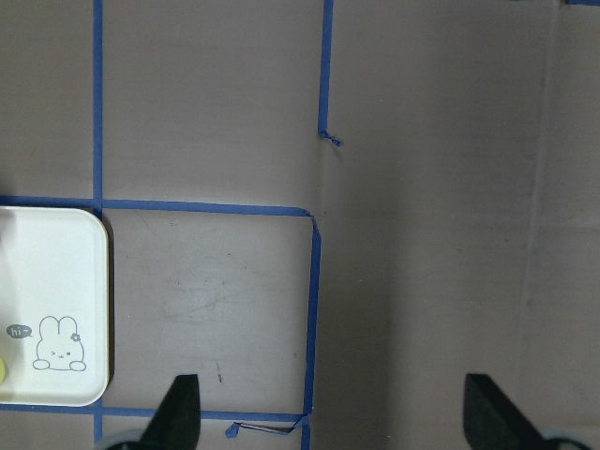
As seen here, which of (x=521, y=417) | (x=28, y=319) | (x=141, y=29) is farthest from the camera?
(x=28, y=319)

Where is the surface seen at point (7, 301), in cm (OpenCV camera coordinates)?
(-32.8, 8.3, 48.1)

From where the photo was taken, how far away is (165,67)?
1.505ft

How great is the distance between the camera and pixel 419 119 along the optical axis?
18.48 inches

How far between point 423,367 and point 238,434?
0.744 ft

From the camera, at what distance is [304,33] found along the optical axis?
45.8 centimetres

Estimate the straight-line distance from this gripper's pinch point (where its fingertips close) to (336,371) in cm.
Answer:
35.6

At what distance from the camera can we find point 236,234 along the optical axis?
18.87 inches

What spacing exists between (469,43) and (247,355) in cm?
41.8

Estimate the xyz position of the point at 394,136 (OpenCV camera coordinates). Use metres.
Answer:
(0.099, -0.098, 0.471)

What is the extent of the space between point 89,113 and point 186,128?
10.3 centimetres

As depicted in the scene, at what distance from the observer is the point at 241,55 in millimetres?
459

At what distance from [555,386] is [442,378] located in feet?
0.438

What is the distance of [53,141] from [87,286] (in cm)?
16.1

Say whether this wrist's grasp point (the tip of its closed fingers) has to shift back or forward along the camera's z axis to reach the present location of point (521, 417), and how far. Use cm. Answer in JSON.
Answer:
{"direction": "back", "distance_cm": 4.3}

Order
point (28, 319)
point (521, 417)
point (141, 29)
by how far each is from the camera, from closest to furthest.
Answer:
point (521, 417) → point (141, 29) → point (28, 319)

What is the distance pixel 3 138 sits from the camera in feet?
1.521

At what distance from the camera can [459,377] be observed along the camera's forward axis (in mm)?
501

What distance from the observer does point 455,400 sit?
0.504 m

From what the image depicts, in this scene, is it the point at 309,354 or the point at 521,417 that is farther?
the point at 309,354

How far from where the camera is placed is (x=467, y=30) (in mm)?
461

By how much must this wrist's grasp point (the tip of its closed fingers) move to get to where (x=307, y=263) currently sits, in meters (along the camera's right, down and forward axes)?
(-0.007, -0.016, 0.324)

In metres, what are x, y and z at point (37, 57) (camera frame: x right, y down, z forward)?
(-0.279, -0.178, 0.455)

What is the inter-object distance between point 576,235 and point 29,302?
0.614m

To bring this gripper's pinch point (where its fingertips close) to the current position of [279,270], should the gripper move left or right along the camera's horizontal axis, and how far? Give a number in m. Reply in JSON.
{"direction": "left", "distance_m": 0.037}

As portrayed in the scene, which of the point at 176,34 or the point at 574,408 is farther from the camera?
the point at 574,408
